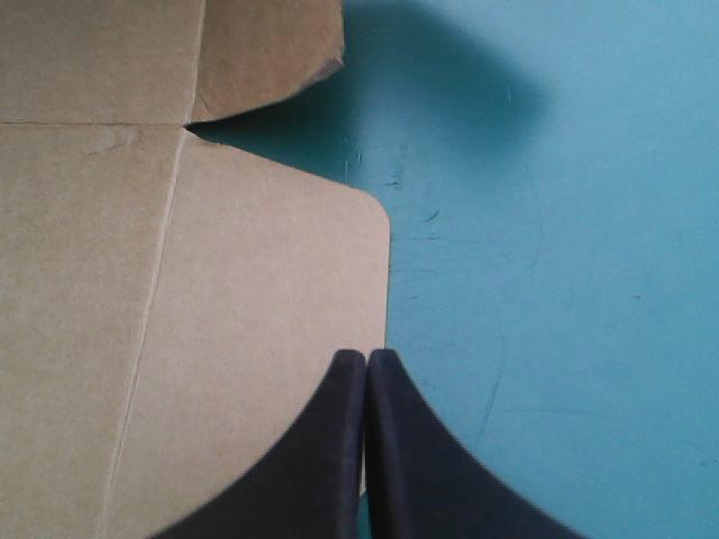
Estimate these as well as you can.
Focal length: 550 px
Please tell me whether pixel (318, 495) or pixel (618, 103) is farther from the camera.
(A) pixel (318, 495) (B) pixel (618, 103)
(B)
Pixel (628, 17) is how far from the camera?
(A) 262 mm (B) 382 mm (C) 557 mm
(A)
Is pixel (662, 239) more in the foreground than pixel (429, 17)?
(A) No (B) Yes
(B)
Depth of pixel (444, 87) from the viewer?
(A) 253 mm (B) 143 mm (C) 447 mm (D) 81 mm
(A)
